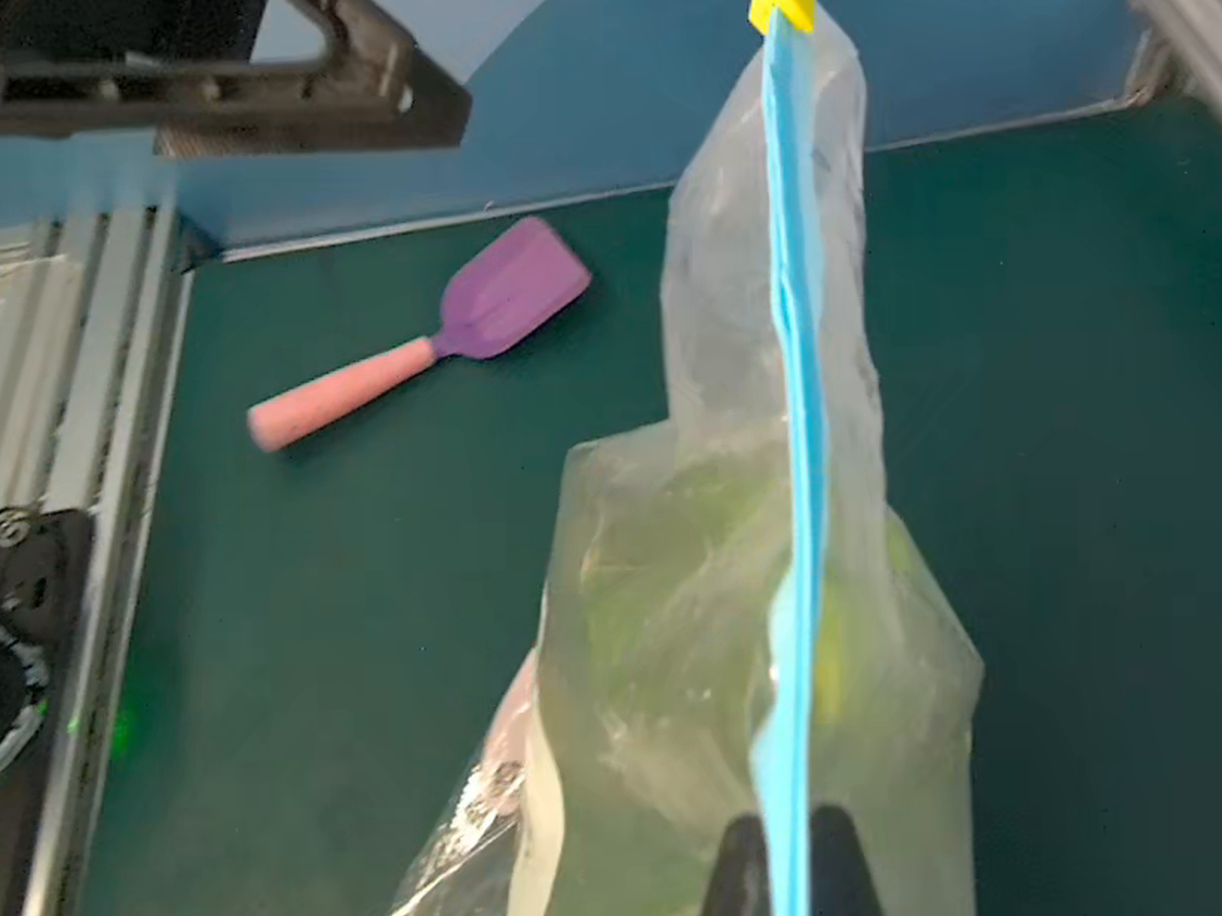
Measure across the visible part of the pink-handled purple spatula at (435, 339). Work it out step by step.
Real size ≈ 20.7 cm
Edges: (278, 449), (567, 248)
Apparent size = √((567 - 278)² + (449 - 248)²) = 352 px
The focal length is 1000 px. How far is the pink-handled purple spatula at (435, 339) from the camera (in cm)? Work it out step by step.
Depth = focal length · real size / apparent size = 1000 · 20.7 / 352 = 58.8 cm
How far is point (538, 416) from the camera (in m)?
0.60
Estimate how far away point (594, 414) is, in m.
0.60
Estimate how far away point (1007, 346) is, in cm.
62.8
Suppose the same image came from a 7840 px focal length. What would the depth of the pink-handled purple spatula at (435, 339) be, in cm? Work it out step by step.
Depth = focal length · real size / apparent size = 7840 · 20.7 / 352 = 461.0 cm
